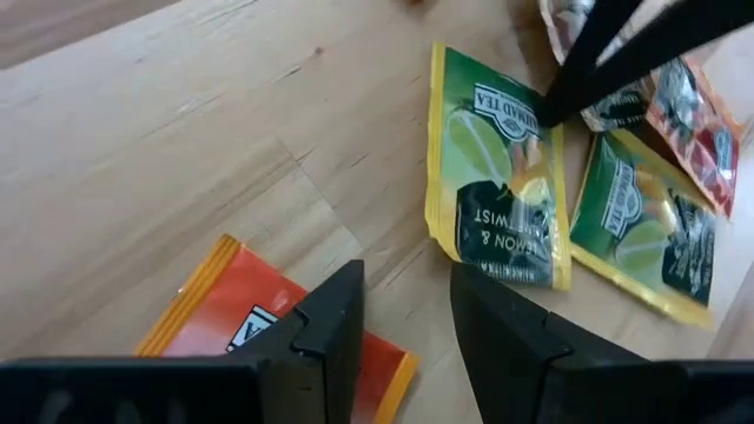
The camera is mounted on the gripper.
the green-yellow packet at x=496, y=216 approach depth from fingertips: 2.5 centimeters
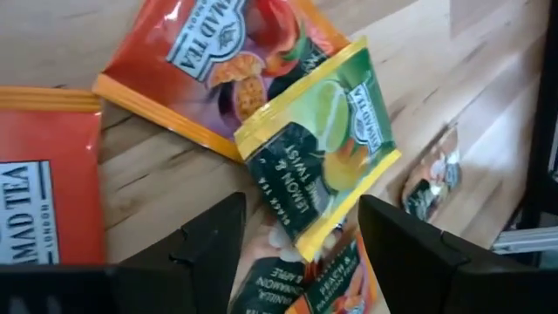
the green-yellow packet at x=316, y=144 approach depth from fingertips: 1.0 centimeters
